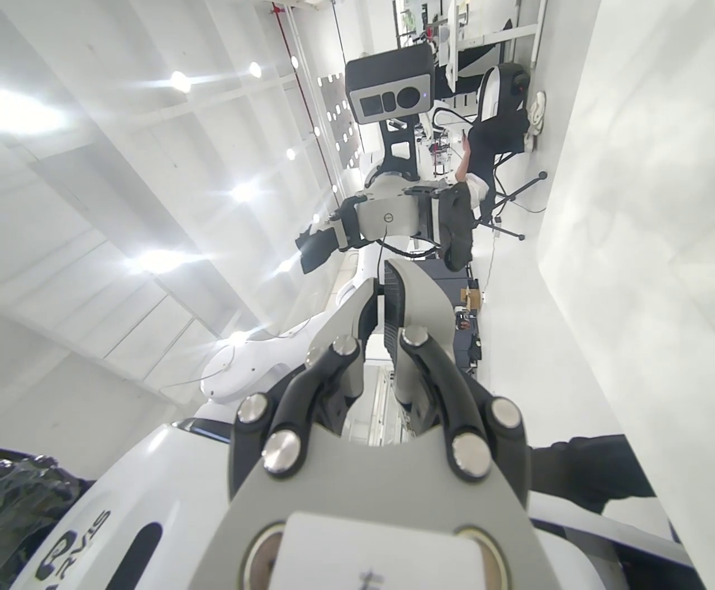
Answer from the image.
How far apart are the surface at (x=654, y=315) and the surface at (x=248, y=122) in real space, point to point in m? Round it.
Around 5.8 m.

Give me the range from the camera to the surface at (x=248, y=122). In m, please. Round it.
It's about 4.5 m away.

Camera distance of the surface at (x=552, y=315) in m? Round it.
Approximately 1.9 m.

Please compute the straight-line distance between the surface at (x=160, y=118) and the surface at (x=524, y=248). In m, please. Round it.
That's roughly 4.8 m.

Tell me the distance between the camera and the surface at (x=111, y=21). In m, please. Round it.
Somewhere near 3.0 m.

Measure how far the surface at (x=223, y=119) and the surface at (x=552, y=315) are from each other. In m, please. Round it.
My estimate is 5.3 m.

Compute the depth of the surface at (x=654, y=315) in camera coordinates. In m, please. Round it.
The camera is 0.2 m from the surface at (x=654, y=315).

Which object, the surface at (x=223, y=119) or the surface at (x=524, y=248), has more distance to the camera?
That's the surface at (x=223, y=119).

